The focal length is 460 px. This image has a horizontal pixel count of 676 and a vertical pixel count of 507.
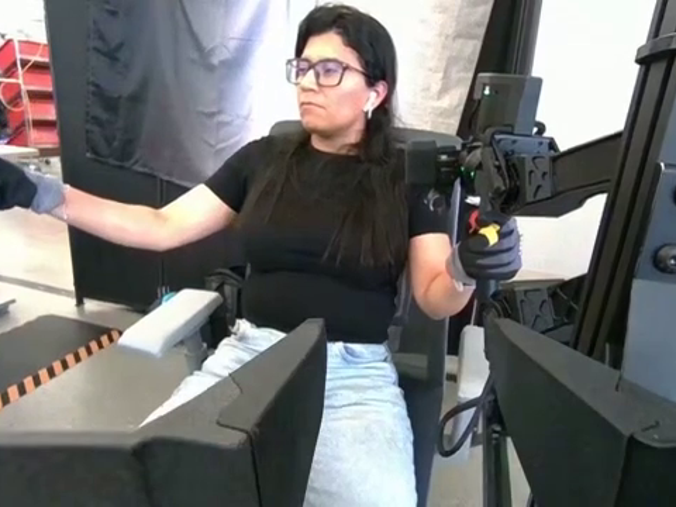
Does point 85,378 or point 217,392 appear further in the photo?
point 85,378

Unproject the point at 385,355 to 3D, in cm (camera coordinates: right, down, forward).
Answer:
(9.4, 20.1, 89.5)

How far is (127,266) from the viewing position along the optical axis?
247.3cm

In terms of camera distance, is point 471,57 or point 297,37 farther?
point 471,57

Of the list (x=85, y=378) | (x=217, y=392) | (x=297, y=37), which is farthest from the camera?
(x=85, y=378)

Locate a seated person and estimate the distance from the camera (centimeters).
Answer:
(323, 241), 82.5 centimeters

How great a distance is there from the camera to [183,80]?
216.0cm

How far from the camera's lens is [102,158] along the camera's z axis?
7.645 feet

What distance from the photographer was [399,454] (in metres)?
0.714

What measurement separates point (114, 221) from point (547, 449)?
2.924 ft

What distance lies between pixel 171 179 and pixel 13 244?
1.999 metres

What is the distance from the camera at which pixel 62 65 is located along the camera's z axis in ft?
7.265

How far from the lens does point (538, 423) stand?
7.8 centimetres

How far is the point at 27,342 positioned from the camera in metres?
2.216

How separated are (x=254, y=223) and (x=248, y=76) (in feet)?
4.807

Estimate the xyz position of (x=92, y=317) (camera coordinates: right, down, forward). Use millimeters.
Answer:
(-1298, 341, 2495)

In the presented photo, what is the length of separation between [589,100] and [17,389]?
2.679 metres

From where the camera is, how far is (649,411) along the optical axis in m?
0.060
